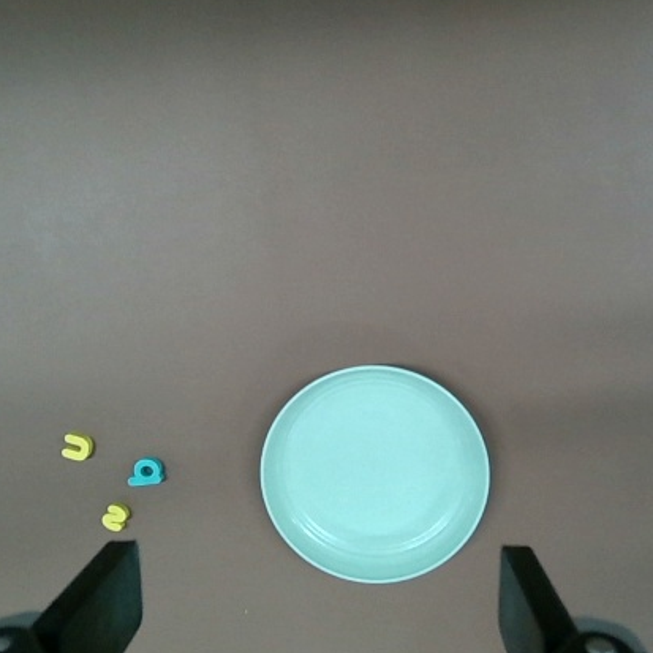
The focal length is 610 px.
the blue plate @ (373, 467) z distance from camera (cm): 54.7
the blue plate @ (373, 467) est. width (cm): 19.7
